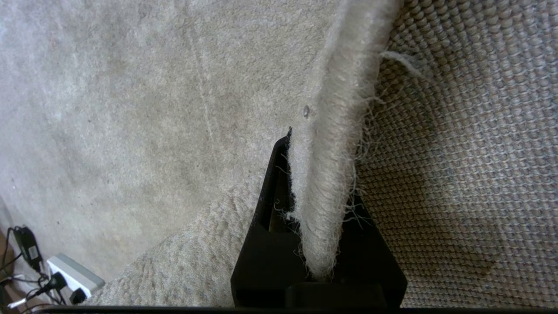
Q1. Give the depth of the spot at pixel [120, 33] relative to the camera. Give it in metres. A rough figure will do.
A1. About 0.32 metres

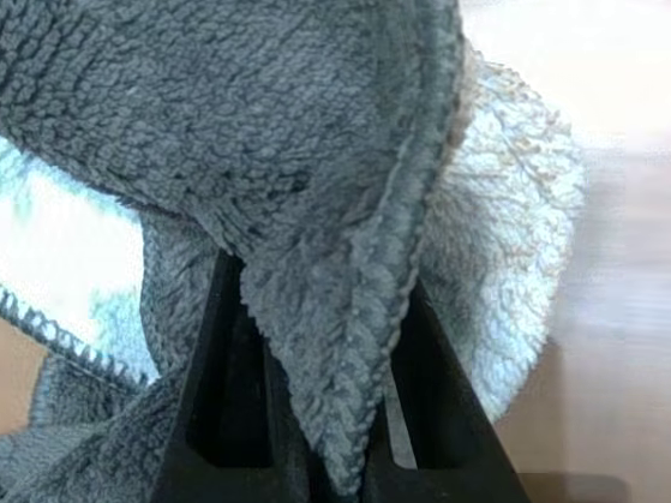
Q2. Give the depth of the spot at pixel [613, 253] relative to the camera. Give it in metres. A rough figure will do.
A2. About 0.16 metres

